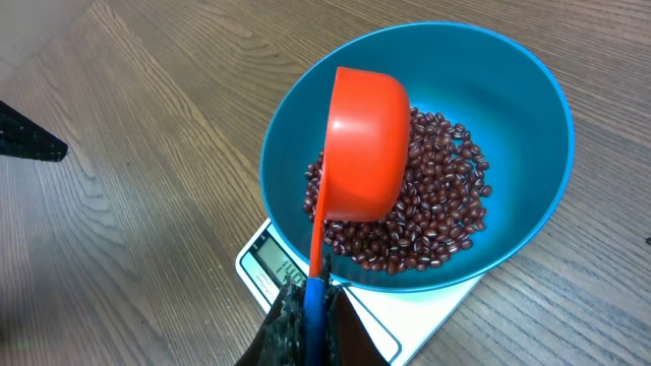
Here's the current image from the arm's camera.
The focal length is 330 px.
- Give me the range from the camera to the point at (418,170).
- 220 mm
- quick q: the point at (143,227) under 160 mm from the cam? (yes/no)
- No
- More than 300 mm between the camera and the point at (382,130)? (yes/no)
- No
